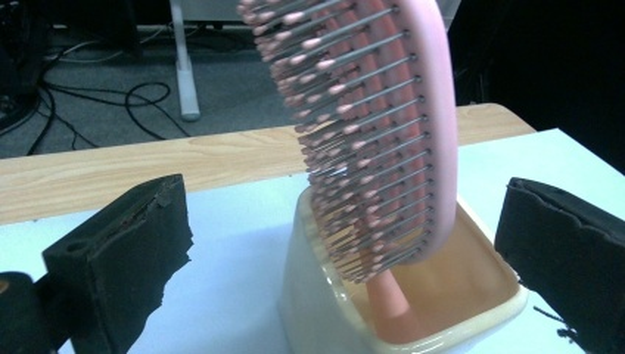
more distant: the cream cup at (325,310) or pixel (55,75) - pixel (55,75)
more distant: pixel (327,286) or pixel (72,42) - pixel (72,42)
more distant: pixel (42,108) or pixel (53,56) - pixel (53,56)
more distant: pixel (224,267) or pixel (161,335) - pixel (224,267)
Euclidean the cream cup at (325,310)–pixel (72,42) - 1.98 m
measured distance pixel (224,267) to pixel (42,108) - 1.42 m
